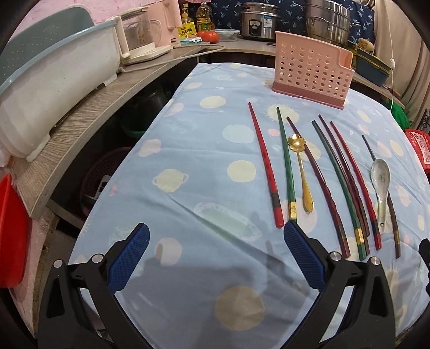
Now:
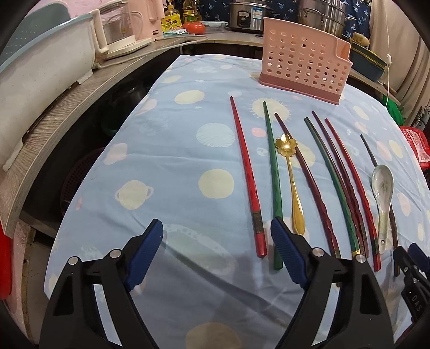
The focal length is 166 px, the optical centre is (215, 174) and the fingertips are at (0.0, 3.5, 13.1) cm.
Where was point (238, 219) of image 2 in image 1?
[260, 197]
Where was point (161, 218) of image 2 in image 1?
[196, 198]
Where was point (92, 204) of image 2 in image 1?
[129, 189]
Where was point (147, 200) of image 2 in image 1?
[183, 184]
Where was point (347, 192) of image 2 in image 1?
[348, 181]
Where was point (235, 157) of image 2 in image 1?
[255, 151]
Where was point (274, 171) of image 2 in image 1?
[287, 162]
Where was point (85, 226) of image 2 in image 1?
[120, 208]
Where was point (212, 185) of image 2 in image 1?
[238, 172]
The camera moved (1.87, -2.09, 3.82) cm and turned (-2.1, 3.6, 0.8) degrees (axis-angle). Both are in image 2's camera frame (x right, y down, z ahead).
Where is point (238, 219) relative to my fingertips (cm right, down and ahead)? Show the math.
In image 1: (260, 197)
Lens distortion: small
With the camera's turn undone = (260, 197) rotated by (2.1, -3.6, -0.8) degrees = (249, 190)
Parallax in y = 190 - 219 = -29 px
Pixels from centre = 190 - 174 = 16 px
Depth = (focal length · move down - pixels from centre · move ahead) / parallax = (166 · (-2.09) - 16 · 3.82) / (-29) = (-346.94 - 61.12) / (-29) = -408.06 / (-29) = 14.1 cm
Right of the camera ≈ 2.1 cm
Down from the camera ≈ 3.9 cm
From the fingertips = (right, down, depth) - fingertips = (2.1, 3.9, 14.1) - (0.0, 3.5, 13.1) = (2.1, 0.4, 1.0) cm
If I closed now, would that point be between the fingertips? maybe
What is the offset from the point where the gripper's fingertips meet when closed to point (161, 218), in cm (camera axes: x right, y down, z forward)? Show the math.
In image 1: (196, 198)
Lens distortion: too large to triangulate
Estimated depth ≈ 14.5 cm
Right of the camera ≈ -5.0 cm
Down from the camera ≈ 4.1 cm
From the fingertips = (right, down, depth) - fingertips = (-5.0, 4.1, 14.5) - (0.0, 3.5, 13.1) = (-5.0, 0.6, 1.4) cm
If I closed now, would that point be between the fingertips? maybe
